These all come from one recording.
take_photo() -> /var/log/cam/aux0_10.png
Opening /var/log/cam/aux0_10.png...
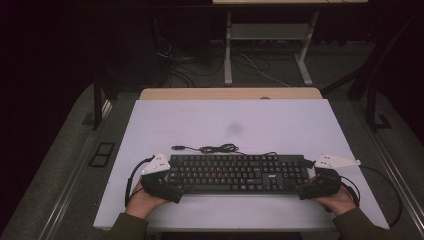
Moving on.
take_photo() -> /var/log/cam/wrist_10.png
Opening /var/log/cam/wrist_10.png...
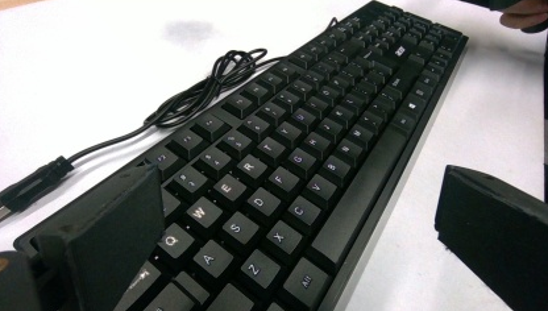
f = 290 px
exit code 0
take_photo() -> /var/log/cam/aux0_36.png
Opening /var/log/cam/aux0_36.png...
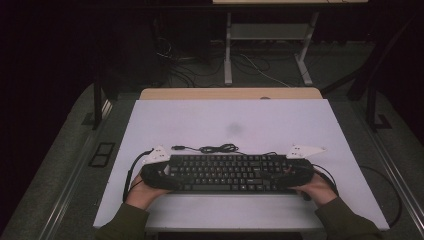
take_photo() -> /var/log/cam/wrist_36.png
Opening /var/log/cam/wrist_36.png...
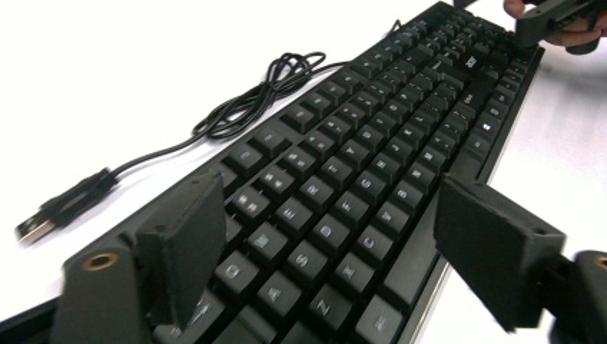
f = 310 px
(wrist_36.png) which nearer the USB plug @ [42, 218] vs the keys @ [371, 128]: USB plug
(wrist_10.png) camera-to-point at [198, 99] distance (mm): 213
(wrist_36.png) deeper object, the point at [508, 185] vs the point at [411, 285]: point at [508, 185]
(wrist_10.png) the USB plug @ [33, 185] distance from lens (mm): 152
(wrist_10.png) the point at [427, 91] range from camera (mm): 244
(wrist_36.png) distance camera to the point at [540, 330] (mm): 146
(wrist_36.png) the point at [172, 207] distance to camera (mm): 74
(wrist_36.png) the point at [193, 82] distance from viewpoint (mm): 235
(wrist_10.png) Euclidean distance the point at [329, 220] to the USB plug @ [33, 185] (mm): 159
